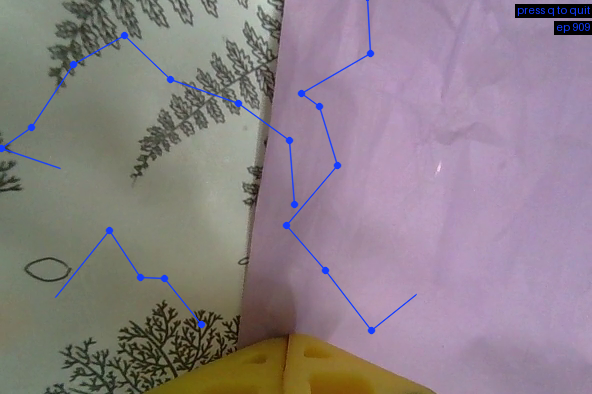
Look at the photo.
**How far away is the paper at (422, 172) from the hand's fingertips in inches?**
2.3

